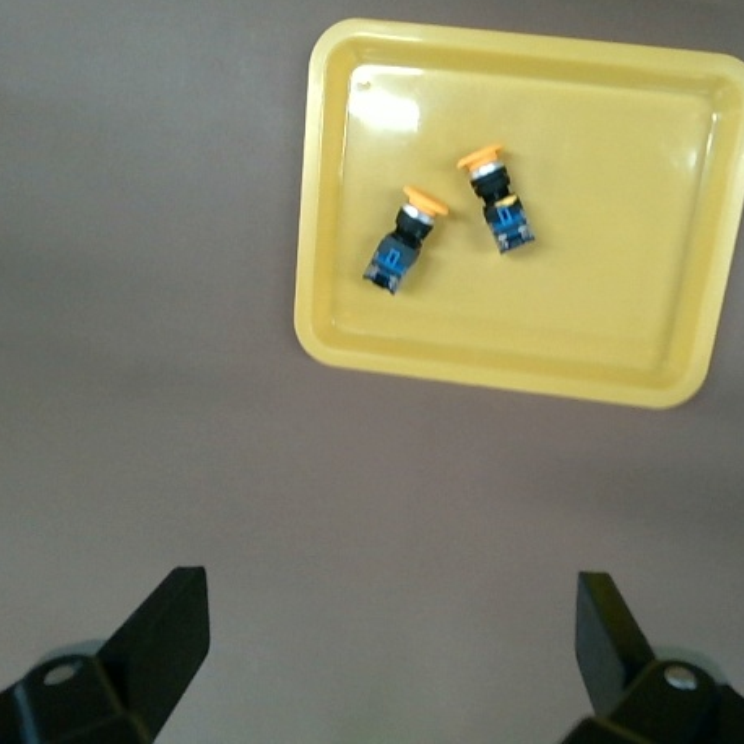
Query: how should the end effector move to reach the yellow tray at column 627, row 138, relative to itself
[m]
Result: 0.161 right; 0.190 up; 0.346 forward
